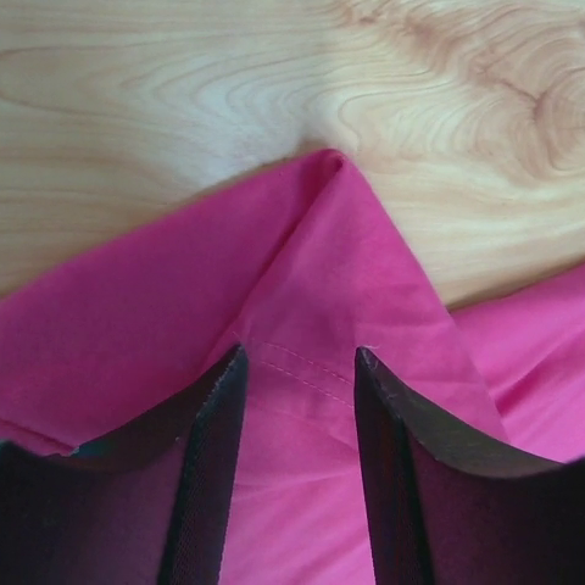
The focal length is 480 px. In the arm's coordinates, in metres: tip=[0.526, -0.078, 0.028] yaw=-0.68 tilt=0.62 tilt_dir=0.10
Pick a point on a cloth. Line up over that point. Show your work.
Cloth: pixel (289, 265)
Where the gripper would land: (288, 350)
Error right in the picture ≈ 0.000 m
Error up in the picture ≈ 0.031 m
Picture right, in the arm's axes = (cos(yaw), sin(yaw)) = (cos(-0.68), sin(-0.68)) = (0.778, -0.629)
Picture up, in the arm's axes = (-sin(yaw), cos(yaw)) = (0.629, 0.778)
Move = error right * picture right + error up * picture up = 0.000 * (0.778, -0.629) + 0.031 * (0.629, 0.778) = (0.019, 0.024) m
Goal = tip + move = (0.526, -0.078) + (0.019, 0.024) = (0.545, -0.054) m
Length of the move = sqrt(0.019^2 + 0.024^2) = 0.031 m
Lined up to begin with (within 0.02 m)? 0.031 >= 0.02, so no
